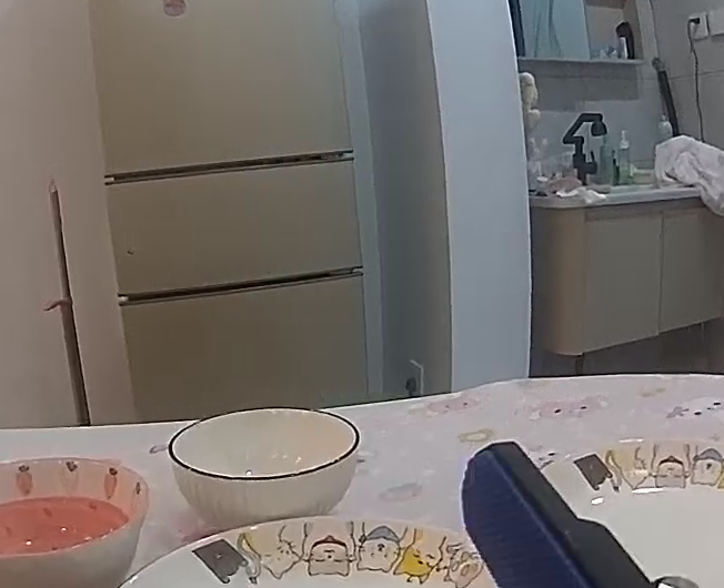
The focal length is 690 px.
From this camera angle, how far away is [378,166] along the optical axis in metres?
1.979

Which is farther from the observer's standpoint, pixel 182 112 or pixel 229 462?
pixel 182 112

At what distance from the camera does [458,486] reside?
47.5cm

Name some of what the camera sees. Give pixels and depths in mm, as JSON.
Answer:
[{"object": "beige fridge", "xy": [220, 107], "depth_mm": 1322}]

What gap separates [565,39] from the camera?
217.3cm

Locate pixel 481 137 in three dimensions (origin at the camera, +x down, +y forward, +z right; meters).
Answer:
(-0.370, 1.617, 0.301)

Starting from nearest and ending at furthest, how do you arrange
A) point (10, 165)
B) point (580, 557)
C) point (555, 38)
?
point (580, 557) < point (10, 165) < point (555, 38)

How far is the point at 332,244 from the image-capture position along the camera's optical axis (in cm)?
144.8

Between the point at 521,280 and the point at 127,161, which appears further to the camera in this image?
the point at 521,280

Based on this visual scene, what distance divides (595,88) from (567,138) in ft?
0.809

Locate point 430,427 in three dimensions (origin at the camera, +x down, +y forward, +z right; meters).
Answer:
(0.115, 0.587, 0.062)

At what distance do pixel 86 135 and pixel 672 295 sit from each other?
1.758 meters

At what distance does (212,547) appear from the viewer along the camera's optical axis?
34.5 centimetres

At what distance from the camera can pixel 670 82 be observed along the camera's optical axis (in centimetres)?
231.1

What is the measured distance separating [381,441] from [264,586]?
9.17 inches

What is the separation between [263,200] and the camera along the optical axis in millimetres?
1381

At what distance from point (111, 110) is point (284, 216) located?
16.41 inches

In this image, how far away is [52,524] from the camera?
0.367 m
